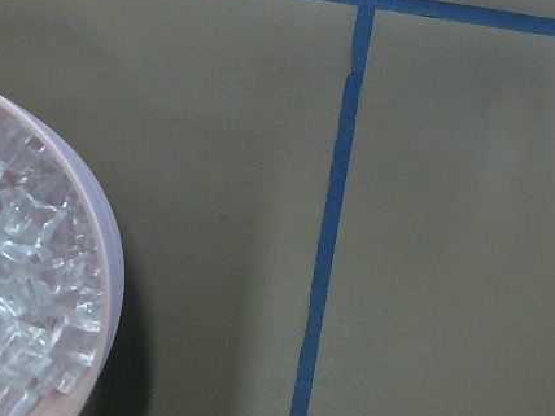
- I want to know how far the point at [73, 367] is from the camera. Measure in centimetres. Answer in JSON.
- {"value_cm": 32.0}
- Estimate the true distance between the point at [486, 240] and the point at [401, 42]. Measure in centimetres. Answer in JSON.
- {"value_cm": 12.5}
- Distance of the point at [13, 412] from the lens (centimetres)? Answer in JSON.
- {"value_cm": 32.5}
